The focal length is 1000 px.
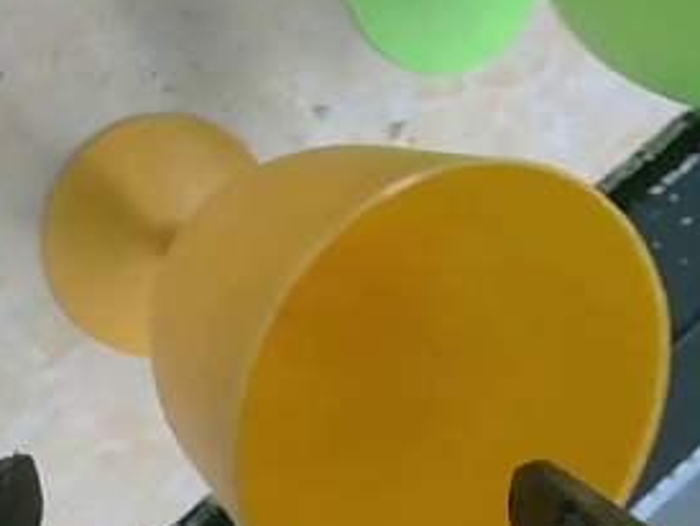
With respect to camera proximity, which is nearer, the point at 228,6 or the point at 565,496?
the point at 565,496

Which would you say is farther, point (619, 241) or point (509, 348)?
point (509, 348)

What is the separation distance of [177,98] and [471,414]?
0.476 ft

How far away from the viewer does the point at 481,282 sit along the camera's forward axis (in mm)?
201

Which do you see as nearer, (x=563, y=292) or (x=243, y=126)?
(x=563, y=292)

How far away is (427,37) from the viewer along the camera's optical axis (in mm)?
331

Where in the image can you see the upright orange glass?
(412, 384)

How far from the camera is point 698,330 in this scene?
41.4 cm

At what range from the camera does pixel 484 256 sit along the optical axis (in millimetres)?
197

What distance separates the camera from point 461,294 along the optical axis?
20.5cm

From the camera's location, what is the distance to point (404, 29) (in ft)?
1.070

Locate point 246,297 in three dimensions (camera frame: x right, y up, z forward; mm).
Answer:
(-16, -5, 151)

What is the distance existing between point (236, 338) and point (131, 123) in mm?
159

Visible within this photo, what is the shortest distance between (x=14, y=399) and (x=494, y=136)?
0.183 m

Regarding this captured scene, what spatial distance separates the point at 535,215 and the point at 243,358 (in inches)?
2.43

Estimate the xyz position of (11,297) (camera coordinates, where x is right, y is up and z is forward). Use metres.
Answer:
(-0.099, -0.010, 0.286)

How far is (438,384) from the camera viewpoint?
208mm

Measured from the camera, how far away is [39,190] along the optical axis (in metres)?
0.284
